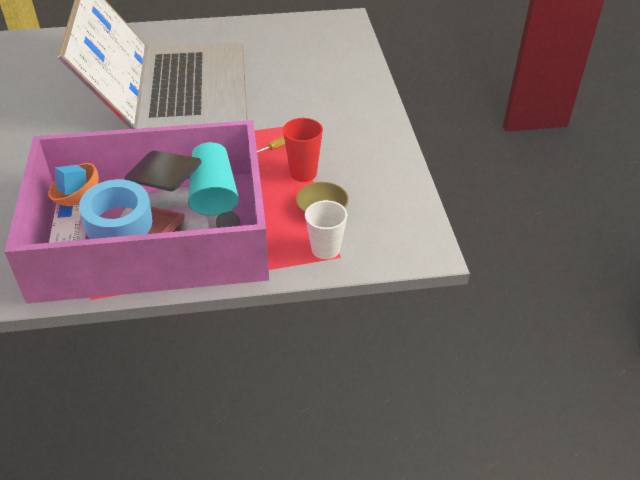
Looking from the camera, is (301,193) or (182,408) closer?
(301,193)

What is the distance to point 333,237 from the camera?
1232 mm

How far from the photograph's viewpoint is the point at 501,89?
11.065ft

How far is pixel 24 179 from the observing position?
1241mm

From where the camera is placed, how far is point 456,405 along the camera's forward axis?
2.153m

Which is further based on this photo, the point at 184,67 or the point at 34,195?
the point at 184,67

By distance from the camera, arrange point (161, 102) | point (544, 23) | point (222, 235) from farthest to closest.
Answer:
point (544, 23), point (161, 102), point (222, 235)

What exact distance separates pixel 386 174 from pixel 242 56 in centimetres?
53.3

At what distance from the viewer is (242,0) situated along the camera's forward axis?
13.127 feet

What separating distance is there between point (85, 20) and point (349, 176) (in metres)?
0.660

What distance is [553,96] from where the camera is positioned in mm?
3035

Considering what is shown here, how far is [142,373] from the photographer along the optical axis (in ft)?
7.317

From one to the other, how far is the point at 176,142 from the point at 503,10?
304.1cm

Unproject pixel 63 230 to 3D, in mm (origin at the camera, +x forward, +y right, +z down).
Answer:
(1260, -442, -16)

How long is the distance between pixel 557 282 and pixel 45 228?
5.837 ft

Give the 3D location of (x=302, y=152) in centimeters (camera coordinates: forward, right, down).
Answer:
(136.6, -3.3, -16.3)

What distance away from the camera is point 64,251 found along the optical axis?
113.2cm
